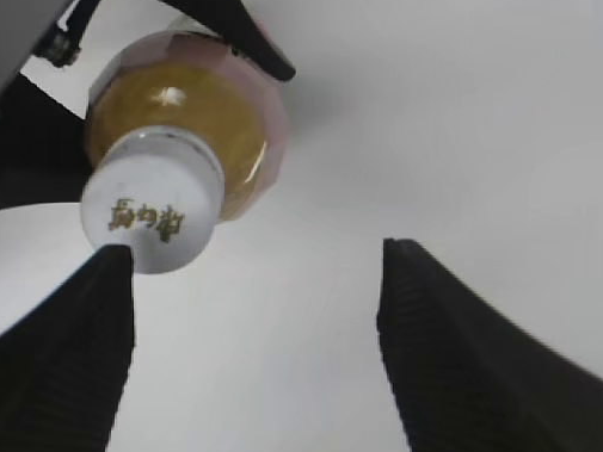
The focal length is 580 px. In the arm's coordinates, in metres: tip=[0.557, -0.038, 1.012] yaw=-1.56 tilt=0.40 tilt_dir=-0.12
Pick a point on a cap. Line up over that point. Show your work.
Cap: at (148, 220)
Spot straight below the gripper: (232, 193)
Offset right in the picture ≈ -0.024 m
Offset up in the picture ≈ 0.012 m, ignoring height (the point only appears below the landing spot because of the viewpoint)
Picture right, in the arm's axes = (cos(yaw), sin(yaw)) = (cos(-1.56), sin(-1.56)) = (0.011, -1.000)
Picture up, in the arm's axes = (-sin(yaw), cos(yaw)) = (1.000, 0.011)
Move = offset right · picture right + offset up · picture up = -0.024 · (0.011, -1.000) + 0.012 · (1.000, 0.011) = (0.012, 0.024) m
Goal = tip + move = (0.557, -0.038) + (0.012, 0.024) = (0.569, -0.014) m
Distance to move = √(0.012² + 0.024²) = 0.027 m
Lined up already (within 0.02 m)? 0.027 ≥ 0.02, so no
